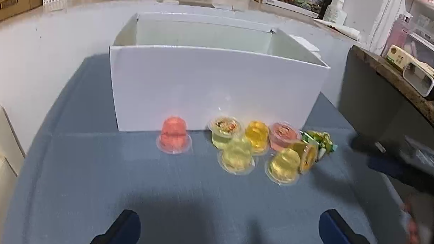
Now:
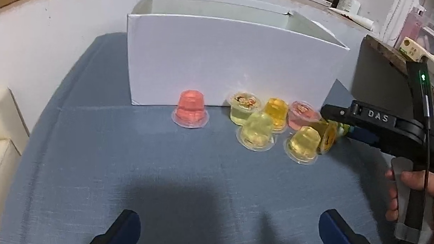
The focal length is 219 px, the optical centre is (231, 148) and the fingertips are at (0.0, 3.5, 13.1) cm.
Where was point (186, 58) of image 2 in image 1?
[167, 87]
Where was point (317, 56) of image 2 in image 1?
[298, 77]
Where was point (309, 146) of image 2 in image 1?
[290, 167]
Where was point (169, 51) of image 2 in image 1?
[150, 81]
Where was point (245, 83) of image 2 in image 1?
[225, 107]
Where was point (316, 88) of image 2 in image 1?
[297, 108]
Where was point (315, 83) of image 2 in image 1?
[296, 103]
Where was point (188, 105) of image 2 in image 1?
[171, 131]
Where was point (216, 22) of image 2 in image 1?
[196, 51]
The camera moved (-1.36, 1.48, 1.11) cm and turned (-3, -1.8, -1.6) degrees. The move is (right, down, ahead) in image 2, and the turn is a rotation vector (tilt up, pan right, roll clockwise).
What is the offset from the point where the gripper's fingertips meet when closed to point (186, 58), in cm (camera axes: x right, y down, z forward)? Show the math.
In image 1: (167, 87)
Lens distortion: too large to triangulate
Depth by eye ≈ 22.7 cm
Right of the camera ≈ -5.0 cm
Down from the camera ≈ -10.1 cm
From the fingertips = (right, down, depth) − fingertips = (-5.0, -10.1, 22.7) − (0.0, 3.5, 13.1) = (-5.0, -13.6, 9.6) cm
Would the fingertips close on that exact spot? no
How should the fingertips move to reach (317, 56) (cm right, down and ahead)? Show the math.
In image 1: (298, 77)
Lens distortion: too large to triangulate
Depth by eye ≈ 25.4 cm
Right of the camera ≈ 11.4 cm
Down from the camera ≈ -12.2 cm
From the fingertips = (right, down, depth) − fingertips = (11.4, -12.2, 25.4) − (0.0, 3.5, 13.1) = (11.4, -15.7, 12.3) cm
Would the fingertips close on that exact spot? no
